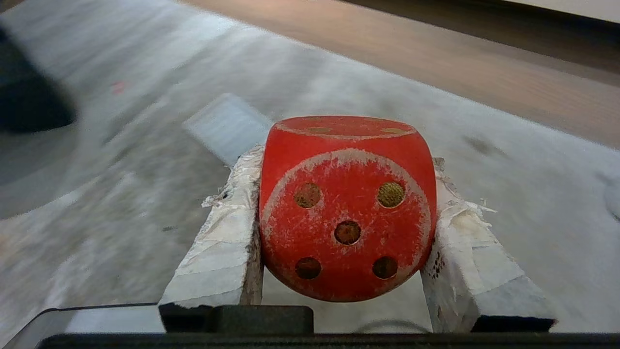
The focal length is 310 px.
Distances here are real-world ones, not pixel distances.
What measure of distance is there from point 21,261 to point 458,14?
1.560 m

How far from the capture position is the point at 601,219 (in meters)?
0.689

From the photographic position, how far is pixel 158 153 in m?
0.934

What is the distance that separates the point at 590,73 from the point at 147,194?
1.335m

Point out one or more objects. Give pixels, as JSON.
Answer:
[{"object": "red die", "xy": [346, 208]}]

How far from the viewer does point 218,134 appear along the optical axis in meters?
0.944

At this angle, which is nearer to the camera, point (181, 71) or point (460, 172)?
point (460, 172)

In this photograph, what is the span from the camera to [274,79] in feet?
3.452

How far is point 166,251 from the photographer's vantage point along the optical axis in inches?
30.03

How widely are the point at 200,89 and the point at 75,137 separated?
42.8cm

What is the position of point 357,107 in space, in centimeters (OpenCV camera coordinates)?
(13.9, -21.0, 94.2)

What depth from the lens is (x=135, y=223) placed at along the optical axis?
2.668 feet

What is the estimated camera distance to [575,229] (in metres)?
0.682

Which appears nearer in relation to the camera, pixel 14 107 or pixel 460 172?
pixel 460 172

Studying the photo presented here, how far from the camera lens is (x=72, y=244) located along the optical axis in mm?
803

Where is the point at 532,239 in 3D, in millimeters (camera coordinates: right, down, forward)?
(484, 135, 680)

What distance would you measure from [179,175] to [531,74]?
42.89 inches

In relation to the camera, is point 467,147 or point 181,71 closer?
point 467,147
